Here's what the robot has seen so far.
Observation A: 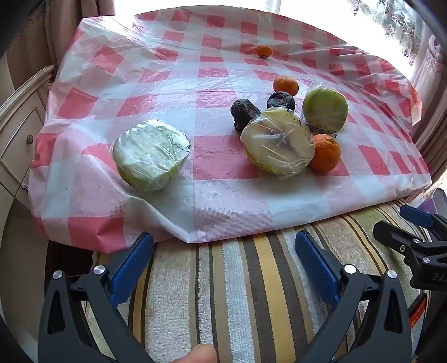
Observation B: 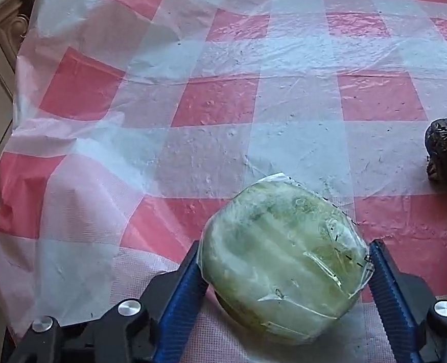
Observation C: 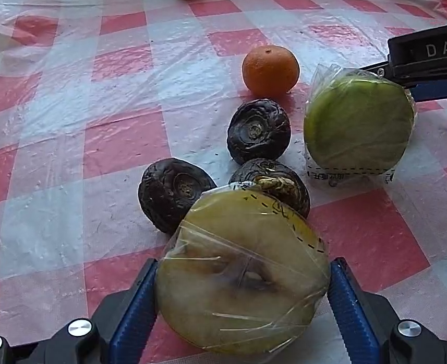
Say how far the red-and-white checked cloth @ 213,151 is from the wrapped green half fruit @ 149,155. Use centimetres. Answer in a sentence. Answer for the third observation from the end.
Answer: Going straight from the red-and-white checked cloth @ 213,151 to the wrapped green half fruit @ 149,155 covers 6.5 cm.
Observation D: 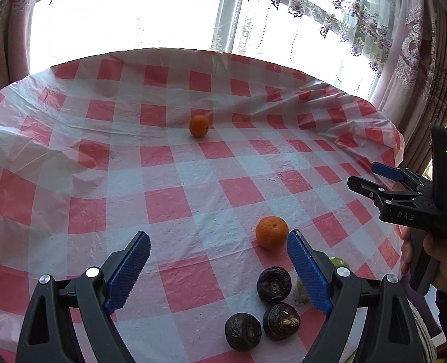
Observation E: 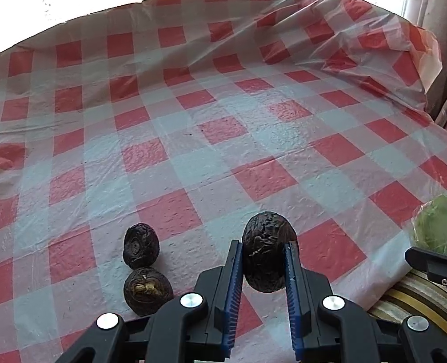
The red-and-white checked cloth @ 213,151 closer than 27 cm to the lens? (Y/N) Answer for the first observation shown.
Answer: Y
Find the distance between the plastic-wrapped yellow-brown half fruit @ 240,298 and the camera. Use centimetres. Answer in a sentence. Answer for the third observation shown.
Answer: From where the picture was taken, the plastic-wrapped yellow-brown half fruit @ 240,298 is about 10.4 cm away.
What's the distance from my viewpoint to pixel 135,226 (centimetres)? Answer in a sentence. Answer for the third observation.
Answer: The camera is separated from pixel 135,226 by 16.1 cm.
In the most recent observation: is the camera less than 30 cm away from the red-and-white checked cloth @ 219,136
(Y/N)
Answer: N
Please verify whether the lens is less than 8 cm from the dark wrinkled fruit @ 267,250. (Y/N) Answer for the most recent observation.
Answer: N
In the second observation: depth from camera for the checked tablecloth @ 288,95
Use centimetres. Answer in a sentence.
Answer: Along the camera's viewing axis, the checked tablecloth @ 288,95 is 20.5 cm out.
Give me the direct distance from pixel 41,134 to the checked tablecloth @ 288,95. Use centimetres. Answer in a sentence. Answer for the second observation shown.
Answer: Between pixel 41,134 and the checked tablecloth @ 288,95, the distance is 16.9 cm.
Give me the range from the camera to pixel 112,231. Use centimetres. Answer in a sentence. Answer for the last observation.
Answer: The depth at pixel 112,231 is 26.0 cm.
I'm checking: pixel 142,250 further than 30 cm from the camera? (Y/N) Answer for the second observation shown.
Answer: N
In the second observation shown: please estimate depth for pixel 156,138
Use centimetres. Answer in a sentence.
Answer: The photo places pixel 156,138 at a depth of 20.6 cm.
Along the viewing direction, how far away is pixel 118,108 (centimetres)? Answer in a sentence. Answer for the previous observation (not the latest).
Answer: Pixel 118,108 sits 32.2 cm from the camera.
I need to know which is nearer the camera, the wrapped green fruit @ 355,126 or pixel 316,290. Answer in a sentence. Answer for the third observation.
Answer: Of the wrapped green fruit @ 355,126 and pixel 316,290, nearest the camera position is pixel 316,290.
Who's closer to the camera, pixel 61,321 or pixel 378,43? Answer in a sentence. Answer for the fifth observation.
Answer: In the depth comparison of pixel 61,321 and pixel 378,43, the closer one is pixel 61,321.
